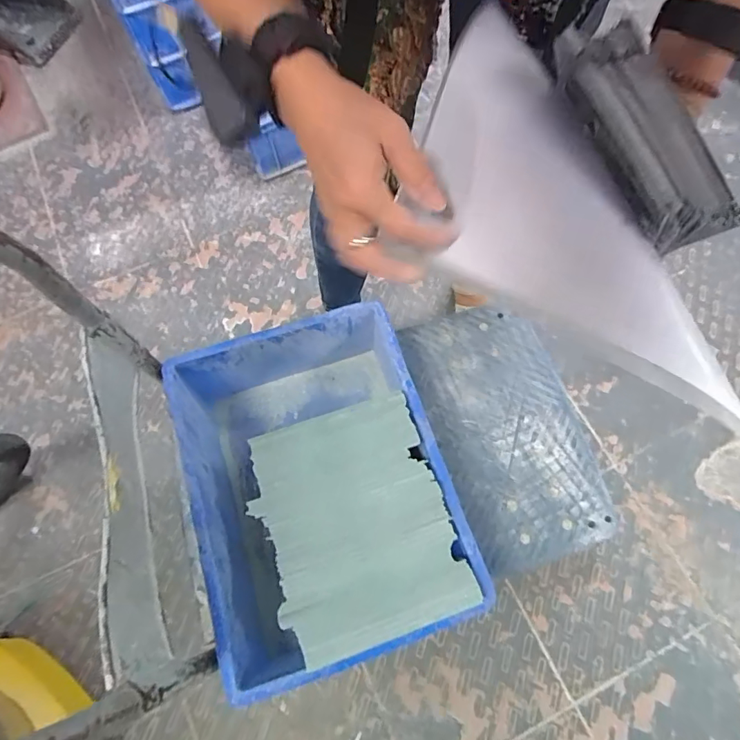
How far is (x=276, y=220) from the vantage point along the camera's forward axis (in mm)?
1232

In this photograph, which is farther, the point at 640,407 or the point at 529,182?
the point at 640,407

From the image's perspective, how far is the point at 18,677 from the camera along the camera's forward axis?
84.2cm

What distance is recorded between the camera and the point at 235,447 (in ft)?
2.766

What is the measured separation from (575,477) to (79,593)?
0.973 metres

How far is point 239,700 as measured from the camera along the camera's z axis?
22.16 inches

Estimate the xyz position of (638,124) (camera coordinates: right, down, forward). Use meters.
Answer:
(0.165, -0.151, 0.284)

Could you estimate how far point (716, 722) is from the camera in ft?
2.585

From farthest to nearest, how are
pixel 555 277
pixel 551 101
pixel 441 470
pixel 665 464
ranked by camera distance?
pixel 665 464 > pixel 441 470 > pixel 551 101 > pixel 555 277

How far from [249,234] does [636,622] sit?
3.951 feet

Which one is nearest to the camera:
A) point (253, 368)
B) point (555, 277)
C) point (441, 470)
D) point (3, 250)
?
point (555, 277)

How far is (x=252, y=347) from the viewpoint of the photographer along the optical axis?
74.6cm

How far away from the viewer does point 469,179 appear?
0.337 meters

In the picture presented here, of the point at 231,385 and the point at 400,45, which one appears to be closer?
the point at 400,45

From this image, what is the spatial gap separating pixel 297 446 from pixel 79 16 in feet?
5.818

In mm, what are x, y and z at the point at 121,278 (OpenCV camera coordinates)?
(-610, -224, 1185)

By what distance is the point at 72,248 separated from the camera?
1226 millimetres

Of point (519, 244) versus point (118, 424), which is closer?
point (519, 244)

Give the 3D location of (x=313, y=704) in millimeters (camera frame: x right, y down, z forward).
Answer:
(-100, 601, 840)

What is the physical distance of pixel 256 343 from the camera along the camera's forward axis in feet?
2.433

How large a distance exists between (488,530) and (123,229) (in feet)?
3.771

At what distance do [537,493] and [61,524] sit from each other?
3.107 feet

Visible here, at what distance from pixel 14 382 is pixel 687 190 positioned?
1.323 meters
